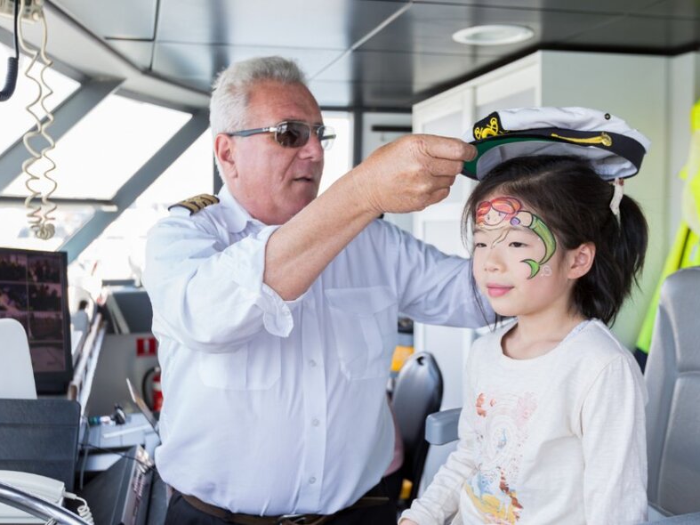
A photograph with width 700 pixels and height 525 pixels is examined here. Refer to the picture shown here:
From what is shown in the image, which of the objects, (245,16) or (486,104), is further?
(486,104)

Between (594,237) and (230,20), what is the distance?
7.62ft

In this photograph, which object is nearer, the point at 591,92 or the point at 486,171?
the point at 486,171

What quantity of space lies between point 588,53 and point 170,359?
286 centimetres

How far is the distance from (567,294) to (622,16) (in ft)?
7.03

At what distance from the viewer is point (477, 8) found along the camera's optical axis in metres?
3.12

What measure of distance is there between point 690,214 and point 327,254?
8.83 ft

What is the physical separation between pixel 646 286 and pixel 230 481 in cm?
276

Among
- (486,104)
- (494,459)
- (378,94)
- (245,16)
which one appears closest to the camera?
(494,459)

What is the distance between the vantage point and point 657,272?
12.7 ft

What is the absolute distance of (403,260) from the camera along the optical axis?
2.04 m

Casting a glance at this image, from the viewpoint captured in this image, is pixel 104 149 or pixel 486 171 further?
pixel 104 149

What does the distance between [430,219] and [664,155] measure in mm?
1895

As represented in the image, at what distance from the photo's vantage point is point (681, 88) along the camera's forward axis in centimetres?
380

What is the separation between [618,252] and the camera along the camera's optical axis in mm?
1596

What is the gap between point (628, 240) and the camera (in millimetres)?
1619

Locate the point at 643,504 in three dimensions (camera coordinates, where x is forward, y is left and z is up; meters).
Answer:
(1.32, -0.51, -0.42)

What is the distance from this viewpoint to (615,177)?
1607 millimetres

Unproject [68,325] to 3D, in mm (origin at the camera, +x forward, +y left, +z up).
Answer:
(2351, 858, -191)

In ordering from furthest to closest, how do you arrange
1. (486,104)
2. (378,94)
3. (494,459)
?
(378,94), (486,104), (494,459)

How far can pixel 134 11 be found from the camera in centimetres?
324

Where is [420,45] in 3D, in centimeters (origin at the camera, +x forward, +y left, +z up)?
(390, -36, 110)

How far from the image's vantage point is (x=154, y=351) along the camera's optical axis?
17.0 feet
